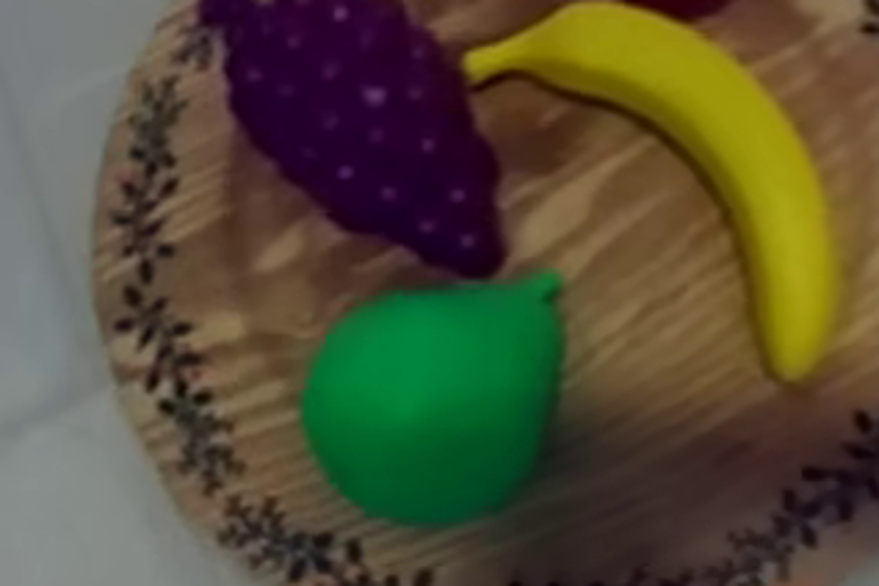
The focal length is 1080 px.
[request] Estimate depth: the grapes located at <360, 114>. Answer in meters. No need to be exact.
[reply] 0.30 meters
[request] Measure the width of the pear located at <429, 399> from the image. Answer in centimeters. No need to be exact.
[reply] 7 centimeters
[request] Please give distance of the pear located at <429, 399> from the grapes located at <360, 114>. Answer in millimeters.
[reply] 89 millimeters
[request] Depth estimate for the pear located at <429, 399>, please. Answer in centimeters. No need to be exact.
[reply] 27 centimeters
